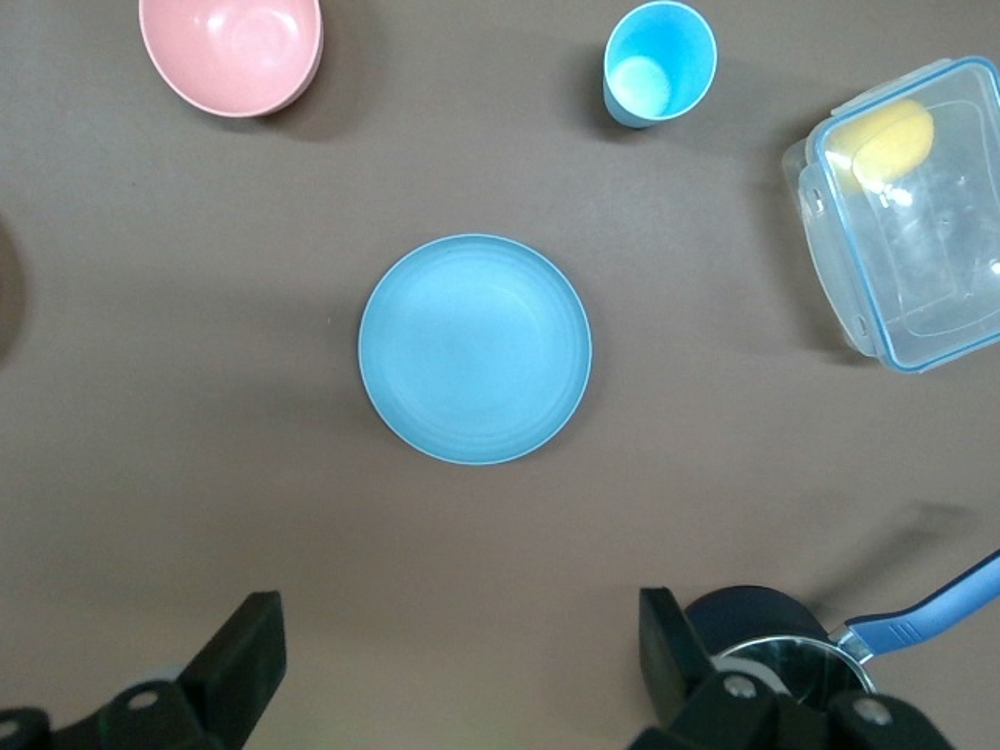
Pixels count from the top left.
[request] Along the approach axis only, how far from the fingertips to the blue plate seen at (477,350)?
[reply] 37.6 cm.
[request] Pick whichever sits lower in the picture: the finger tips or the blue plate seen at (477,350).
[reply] The finger tips.
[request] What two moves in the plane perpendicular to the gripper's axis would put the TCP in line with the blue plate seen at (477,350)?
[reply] 0.9 cm to the left / 4.0 cm up.
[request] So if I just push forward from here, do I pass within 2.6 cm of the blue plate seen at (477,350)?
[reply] No.
